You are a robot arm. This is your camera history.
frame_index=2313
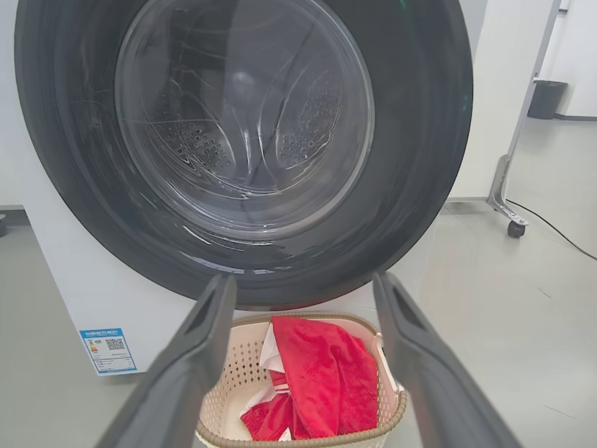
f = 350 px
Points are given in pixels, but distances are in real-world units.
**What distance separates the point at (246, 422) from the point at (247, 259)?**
A straight line from the point at (246, 422) to the point at (247, 259) would be 10.0 inches long.

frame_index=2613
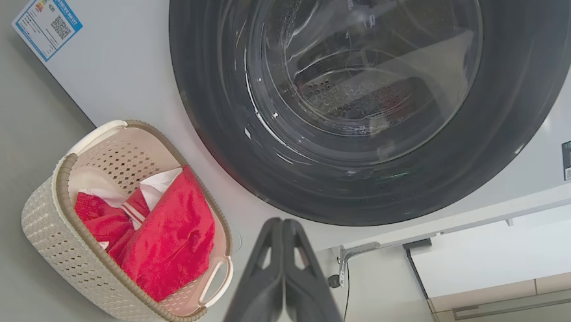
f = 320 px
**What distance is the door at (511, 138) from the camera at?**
Relative to the camera, the door at (511, 138) sits at a depth of 15.0 inches.

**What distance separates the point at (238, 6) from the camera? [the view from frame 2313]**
From the lens, the point at (238, 6) is about 15.6 inches away.

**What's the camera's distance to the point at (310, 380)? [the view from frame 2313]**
The camera's distance to the point at (310, 380) comes out to 19.0 inches.

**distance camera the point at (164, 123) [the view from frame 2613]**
The estimated depth of the point at (164, 123) from the camera is 18.3 inches.

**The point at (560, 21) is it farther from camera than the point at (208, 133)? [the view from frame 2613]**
no

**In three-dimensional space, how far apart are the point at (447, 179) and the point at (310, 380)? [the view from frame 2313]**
The point at (447, 179) and the point at (310, 380) are 12.6 inches apart.

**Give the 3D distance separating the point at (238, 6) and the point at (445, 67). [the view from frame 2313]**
Measured point to point, the point at (238, 6) and the point at (445, 67) are 9.1 inches apart.

